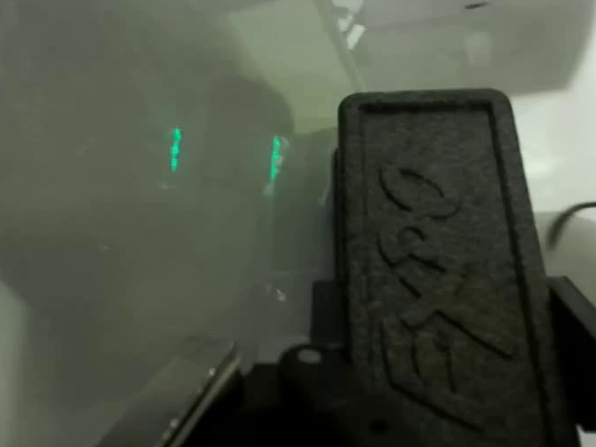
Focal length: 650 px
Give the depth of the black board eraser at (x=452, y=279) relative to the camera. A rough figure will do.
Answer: Approximately 15 centimetres.
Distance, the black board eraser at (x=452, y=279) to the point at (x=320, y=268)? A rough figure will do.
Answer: Roughly 6 centimetres in a straight line.
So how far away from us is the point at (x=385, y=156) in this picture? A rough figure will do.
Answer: That's 17 centimetres.
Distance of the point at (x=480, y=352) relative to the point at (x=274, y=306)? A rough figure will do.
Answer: Around 7 centimetres.
